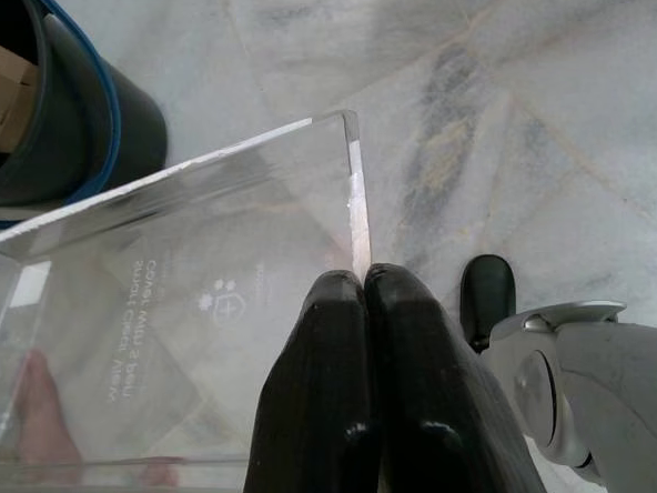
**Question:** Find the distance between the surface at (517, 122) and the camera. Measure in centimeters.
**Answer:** 61.0 centimeters

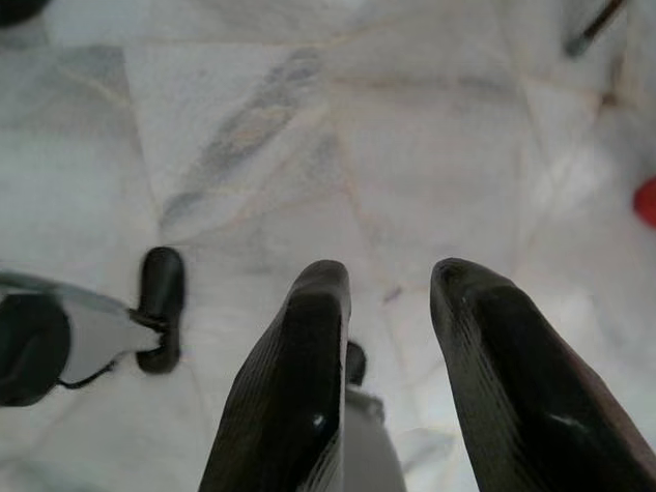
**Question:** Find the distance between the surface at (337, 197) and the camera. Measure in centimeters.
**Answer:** 66.8 centimeters

